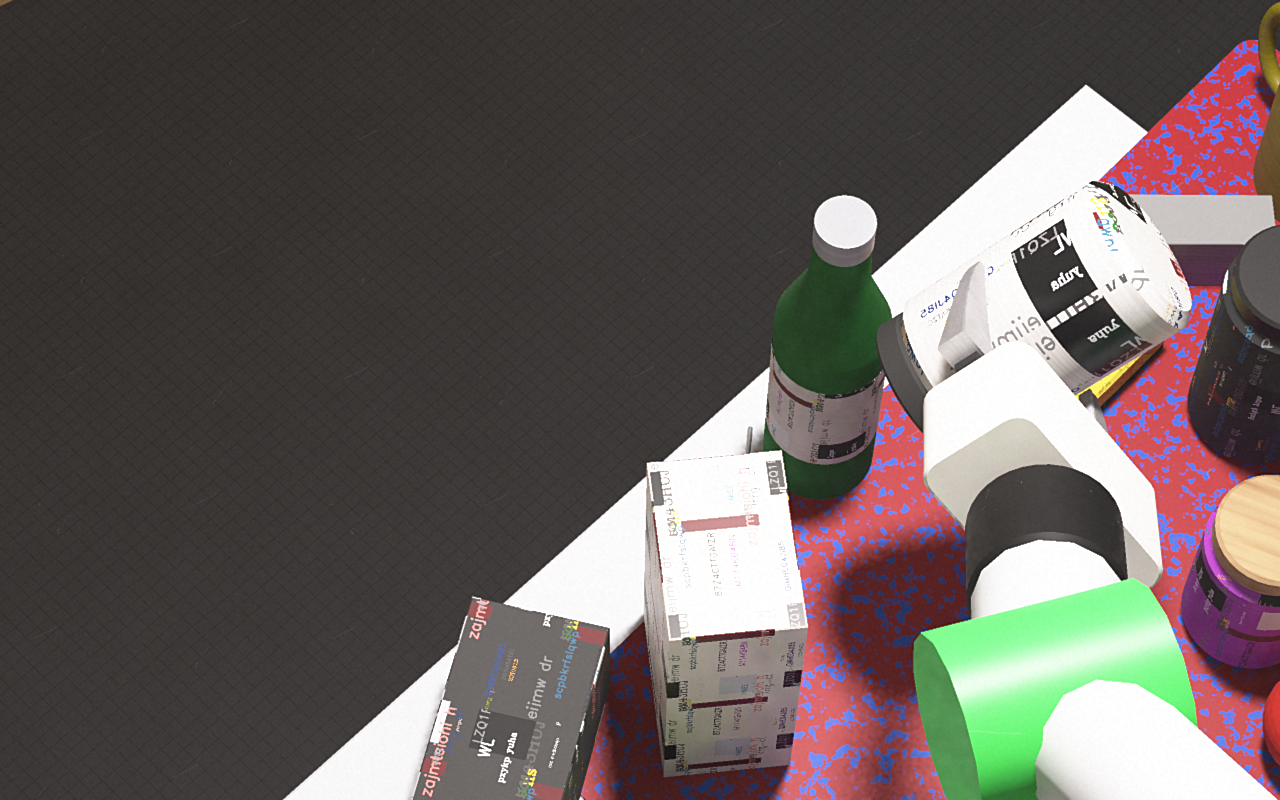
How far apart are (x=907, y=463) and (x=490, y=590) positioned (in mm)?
1020

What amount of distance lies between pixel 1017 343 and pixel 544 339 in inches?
57.71

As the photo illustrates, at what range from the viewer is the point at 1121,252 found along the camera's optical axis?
4.788 feet

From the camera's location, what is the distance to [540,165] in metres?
2.926

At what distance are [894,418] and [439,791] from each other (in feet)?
1.156

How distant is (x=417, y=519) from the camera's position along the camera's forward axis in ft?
9.017

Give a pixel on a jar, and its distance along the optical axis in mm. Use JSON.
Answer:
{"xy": [1053, 297], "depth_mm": 1471}

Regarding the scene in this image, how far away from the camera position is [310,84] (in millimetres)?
2967

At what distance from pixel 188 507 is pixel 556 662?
3.945ft

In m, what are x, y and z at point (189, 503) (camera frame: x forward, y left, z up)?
(2.754, 0.386, -0.089)

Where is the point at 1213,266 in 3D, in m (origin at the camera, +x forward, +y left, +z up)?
(1.780, -0.318, 0.074)

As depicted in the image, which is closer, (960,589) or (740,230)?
(960,589)

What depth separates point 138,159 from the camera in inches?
115.16

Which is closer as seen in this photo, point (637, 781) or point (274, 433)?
point (637, 781)

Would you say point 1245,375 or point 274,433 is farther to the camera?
point 274,433

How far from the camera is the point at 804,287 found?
1591 millimetres

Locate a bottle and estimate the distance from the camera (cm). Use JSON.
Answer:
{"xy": [828, 358], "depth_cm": 160.4}

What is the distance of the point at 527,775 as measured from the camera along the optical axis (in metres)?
1.571

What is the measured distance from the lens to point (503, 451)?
2.781m
